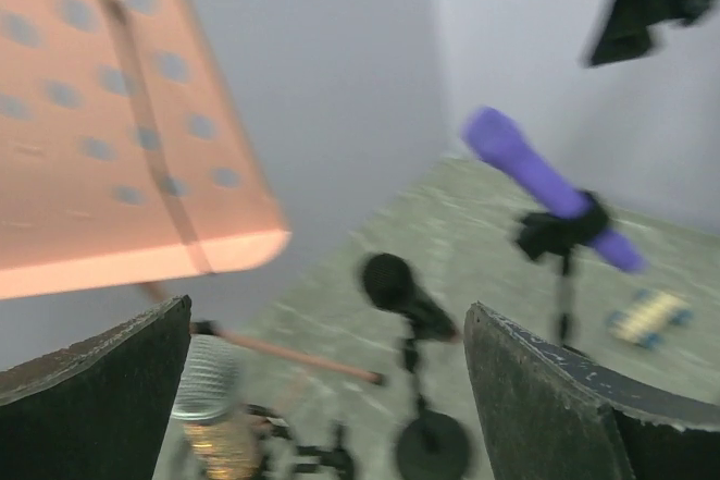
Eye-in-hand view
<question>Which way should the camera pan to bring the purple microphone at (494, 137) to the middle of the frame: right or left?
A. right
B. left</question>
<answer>A</answer>
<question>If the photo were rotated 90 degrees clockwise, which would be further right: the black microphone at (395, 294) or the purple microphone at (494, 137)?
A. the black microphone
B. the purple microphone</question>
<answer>B</answer>
